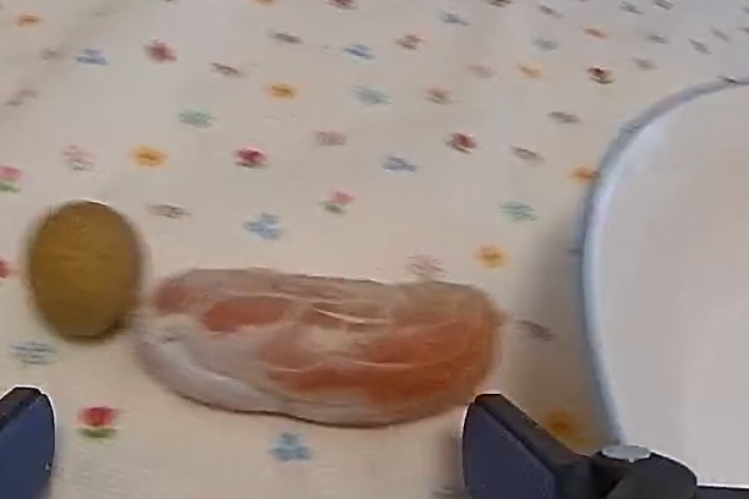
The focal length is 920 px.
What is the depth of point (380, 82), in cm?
26.4
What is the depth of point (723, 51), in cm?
30.4
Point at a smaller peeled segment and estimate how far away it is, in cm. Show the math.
Pixel: (326, 350)
Opposite edges: (137, 336), (492, 360)
Apparent size = sqrt((492 - 137)**2 + (360 - 336)**2) = 356 px
Real size ~ 7.0 cm
Depth = focal length * real size / apparent size = 920 * 7.0 / 356 = 18.1 cm
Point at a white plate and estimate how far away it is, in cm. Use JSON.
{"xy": [727, 366], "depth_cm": 18.1}
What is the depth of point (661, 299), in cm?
17.8
